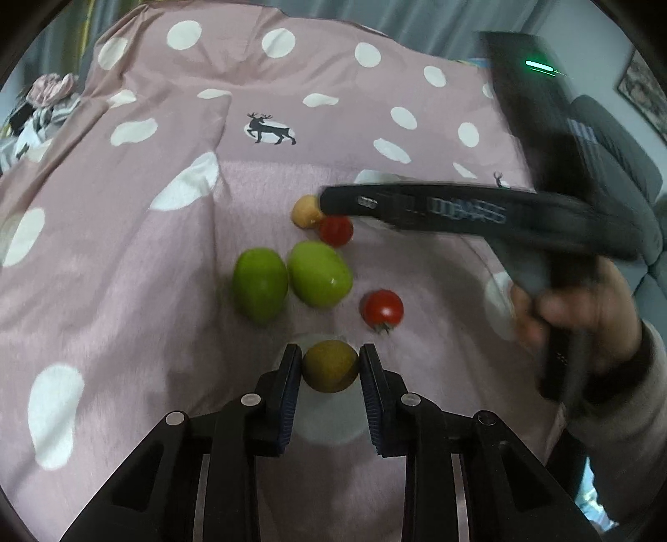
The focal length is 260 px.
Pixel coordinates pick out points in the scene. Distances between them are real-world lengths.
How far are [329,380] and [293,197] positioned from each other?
163mm

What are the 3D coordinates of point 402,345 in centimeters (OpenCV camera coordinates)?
(5.2, 4.5, 18.0)

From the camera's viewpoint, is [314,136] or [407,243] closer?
[407,243]

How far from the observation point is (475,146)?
20.80 inches

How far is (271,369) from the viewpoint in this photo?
0.460ft

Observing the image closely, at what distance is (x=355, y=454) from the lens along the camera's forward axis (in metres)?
0.125

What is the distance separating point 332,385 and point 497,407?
0.519 ft

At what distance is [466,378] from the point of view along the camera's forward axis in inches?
6.98

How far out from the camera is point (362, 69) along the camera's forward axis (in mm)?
414

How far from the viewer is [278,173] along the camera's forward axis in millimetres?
206

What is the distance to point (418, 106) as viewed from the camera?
1.584 feet

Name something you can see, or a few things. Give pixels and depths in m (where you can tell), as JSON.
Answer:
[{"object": "small tan fruit", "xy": [303, 211], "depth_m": 0.199}, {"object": "grey sofa", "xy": [625, 137]}, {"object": "small olive-brown fruit", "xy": [330, 365], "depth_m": 0.111}, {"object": "pink dotted cloth", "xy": [167, 292], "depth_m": 0.120}]

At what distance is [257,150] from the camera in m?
0.251

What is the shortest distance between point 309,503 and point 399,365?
11.0cm

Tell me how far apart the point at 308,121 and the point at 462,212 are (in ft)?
1.167

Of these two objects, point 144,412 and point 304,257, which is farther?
point 304,257

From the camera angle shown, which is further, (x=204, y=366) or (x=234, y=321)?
(x=234, y=321)

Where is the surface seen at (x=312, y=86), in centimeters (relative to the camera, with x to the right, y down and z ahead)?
(-3.8, -40.2, 40.6)
